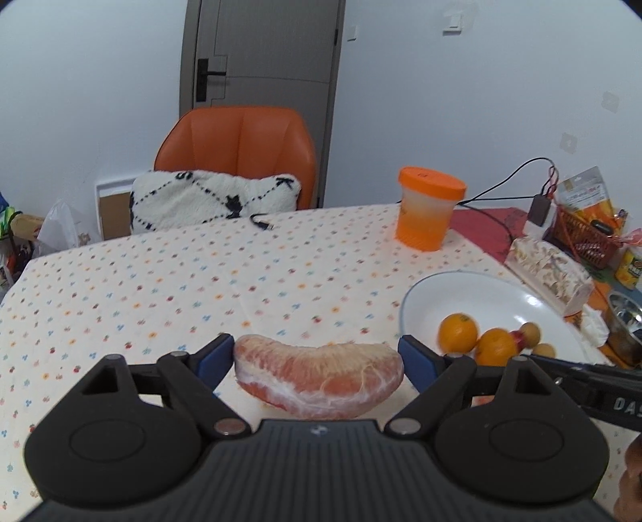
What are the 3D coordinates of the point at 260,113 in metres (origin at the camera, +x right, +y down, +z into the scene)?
(-0.177, -0.472, 0.812)

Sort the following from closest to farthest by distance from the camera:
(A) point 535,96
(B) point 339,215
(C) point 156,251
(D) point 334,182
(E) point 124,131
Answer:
(C) point 156,251 < (B) point 339,215 < (A) point 535,96 < (E) point 124,131 < (D) point 334,182

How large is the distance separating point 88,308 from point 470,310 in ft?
1.343

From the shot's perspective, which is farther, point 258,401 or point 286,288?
point 286,288

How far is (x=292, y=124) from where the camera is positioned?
0.792 metres

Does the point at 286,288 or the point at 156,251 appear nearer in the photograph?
the point at 286,288

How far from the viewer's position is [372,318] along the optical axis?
289mm

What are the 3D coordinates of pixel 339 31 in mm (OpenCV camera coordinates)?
(122, -1378, 1338)

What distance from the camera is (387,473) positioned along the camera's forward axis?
0.043m

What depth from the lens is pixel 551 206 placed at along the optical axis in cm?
53.1

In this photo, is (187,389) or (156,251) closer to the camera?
(187,389)

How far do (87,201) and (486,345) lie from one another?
5.780 feet

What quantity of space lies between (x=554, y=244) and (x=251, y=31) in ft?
5.277

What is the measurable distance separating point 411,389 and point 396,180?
1221 mm

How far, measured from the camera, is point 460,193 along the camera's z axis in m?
0.374

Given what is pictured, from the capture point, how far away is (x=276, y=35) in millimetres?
1231

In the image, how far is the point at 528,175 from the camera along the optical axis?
2.384ft

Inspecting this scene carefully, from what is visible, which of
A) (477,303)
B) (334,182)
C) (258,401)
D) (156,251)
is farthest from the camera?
(334,182)

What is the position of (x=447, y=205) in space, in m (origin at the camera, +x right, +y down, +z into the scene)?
(0.181, -0.089, 0.386)

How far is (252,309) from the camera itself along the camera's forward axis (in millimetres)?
284

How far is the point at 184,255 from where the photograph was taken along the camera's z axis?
1.153ft

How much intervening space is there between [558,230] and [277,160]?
803 mm

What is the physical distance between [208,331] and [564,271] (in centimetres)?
44.1
